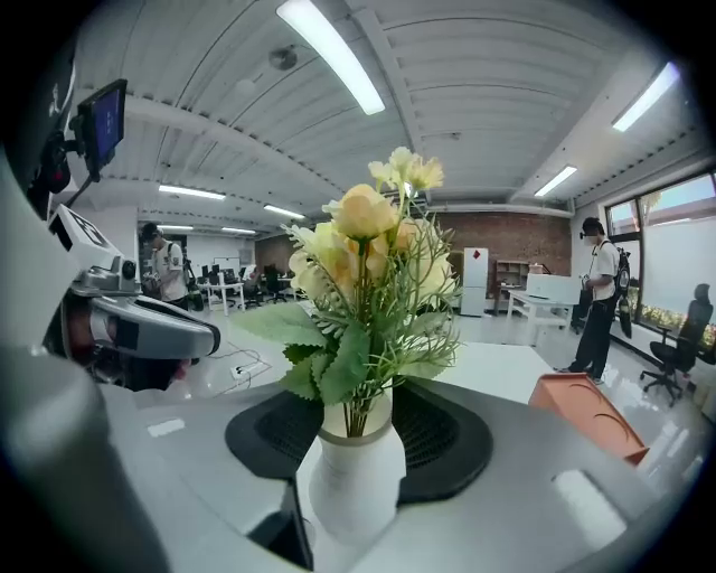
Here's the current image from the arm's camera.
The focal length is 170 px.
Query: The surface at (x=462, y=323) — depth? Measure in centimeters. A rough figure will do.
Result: 289 centimeters
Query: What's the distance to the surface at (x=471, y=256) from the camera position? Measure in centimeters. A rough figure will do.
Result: 312 centimeters
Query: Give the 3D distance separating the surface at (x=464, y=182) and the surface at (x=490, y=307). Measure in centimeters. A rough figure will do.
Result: 284 centimeters
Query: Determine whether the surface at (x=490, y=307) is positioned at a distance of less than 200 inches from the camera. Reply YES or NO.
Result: YES
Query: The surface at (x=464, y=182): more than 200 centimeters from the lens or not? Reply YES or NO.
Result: YES
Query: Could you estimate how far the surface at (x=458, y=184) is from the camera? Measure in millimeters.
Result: 2813 millimeters
